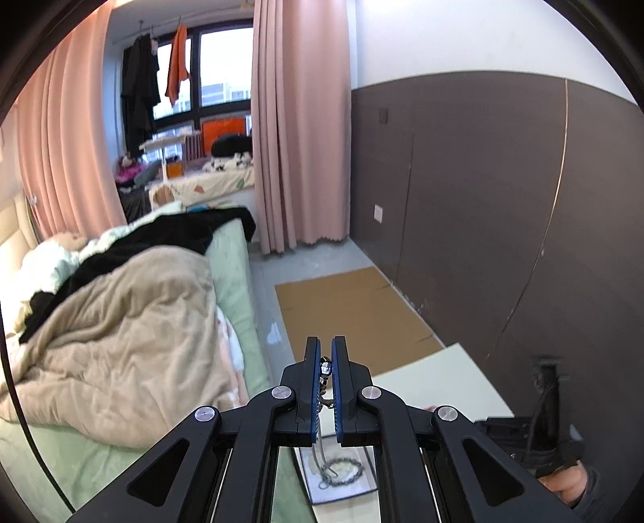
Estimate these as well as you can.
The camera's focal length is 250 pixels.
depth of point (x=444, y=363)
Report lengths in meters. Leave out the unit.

0.510

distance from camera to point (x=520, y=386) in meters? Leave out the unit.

0.640

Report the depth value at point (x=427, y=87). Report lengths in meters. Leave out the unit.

0.780

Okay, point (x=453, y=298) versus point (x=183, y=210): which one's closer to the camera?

point (x=453, y=298)

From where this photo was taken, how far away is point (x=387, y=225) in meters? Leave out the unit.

1.422

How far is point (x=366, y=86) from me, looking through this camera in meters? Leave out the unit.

1.205

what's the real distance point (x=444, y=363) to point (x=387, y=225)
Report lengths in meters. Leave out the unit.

1.055

